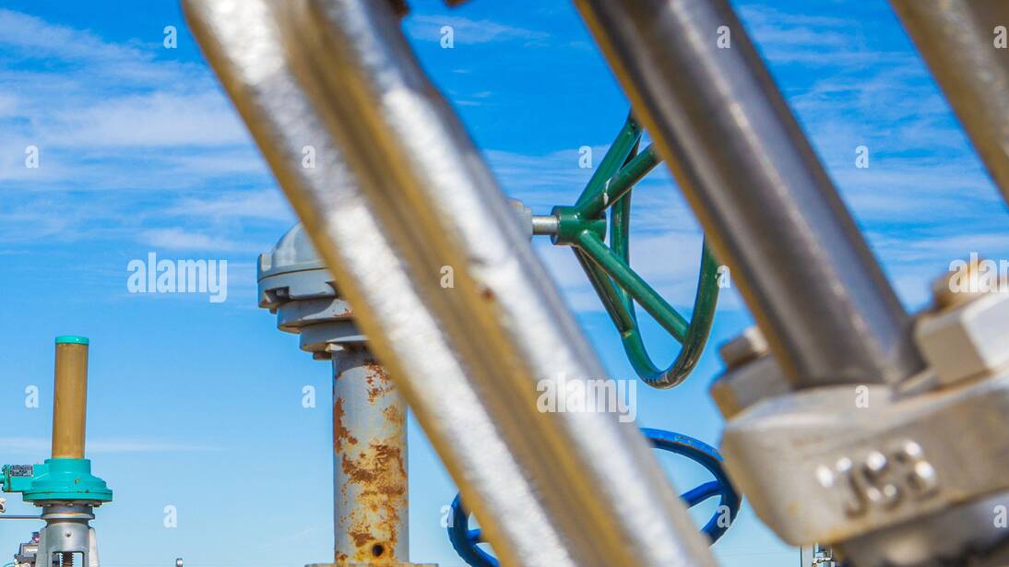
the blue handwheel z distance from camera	13.9 ft
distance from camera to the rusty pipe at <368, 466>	14.7 ft
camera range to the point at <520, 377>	7.7 ft
